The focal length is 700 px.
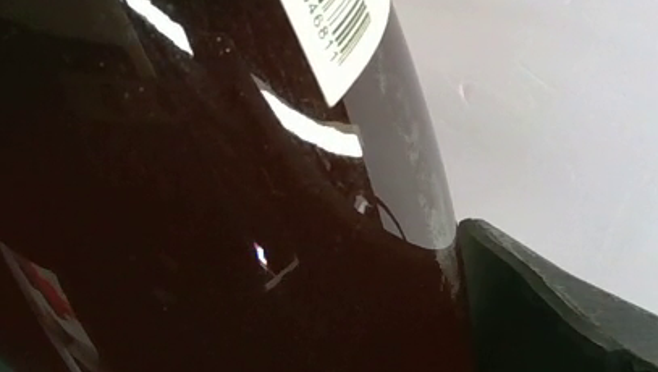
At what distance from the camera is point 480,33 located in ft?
1.355

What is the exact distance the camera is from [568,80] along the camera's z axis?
0.410 metres

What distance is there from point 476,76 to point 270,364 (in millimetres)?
359

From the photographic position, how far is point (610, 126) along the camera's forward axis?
1.363ft

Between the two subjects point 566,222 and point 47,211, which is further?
point 566,222

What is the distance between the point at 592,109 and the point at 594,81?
1.7cm

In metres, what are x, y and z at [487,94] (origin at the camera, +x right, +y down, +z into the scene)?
(0.096, -0.056, 0.426)

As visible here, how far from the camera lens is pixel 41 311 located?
0.080 meters

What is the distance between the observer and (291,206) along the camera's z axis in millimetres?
82

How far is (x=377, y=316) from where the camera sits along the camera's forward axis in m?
0.094

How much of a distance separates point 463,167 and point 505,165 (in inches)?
1.01

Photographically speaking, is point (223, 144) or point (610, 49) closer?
point (223, 144)

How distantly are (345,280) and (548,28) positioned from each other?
13.85 inches

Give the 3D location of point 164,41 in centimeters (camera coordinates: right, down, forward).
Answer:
(-1.6, -1.4, 6.8)

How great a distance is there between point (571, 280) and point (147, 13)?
7.5cm

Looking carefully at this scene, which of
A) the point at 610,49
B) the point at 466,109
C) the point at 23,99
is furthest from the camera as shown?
the point at 466,109

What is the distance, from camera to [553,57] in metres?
0.407

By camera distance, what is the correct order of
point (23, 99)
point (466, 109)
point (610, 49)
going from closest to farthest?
point (23, 99) < point (610, 49) < point (466, 109)

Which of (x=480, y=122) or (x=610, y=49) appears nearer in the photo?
(x=610, y=49)

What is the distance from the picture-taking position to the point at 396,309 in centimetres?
9.6

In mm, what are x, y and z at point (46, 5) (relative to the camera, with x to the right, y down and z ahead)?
(-27, -17, 63)

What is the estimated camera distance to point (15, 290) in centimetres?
7.8
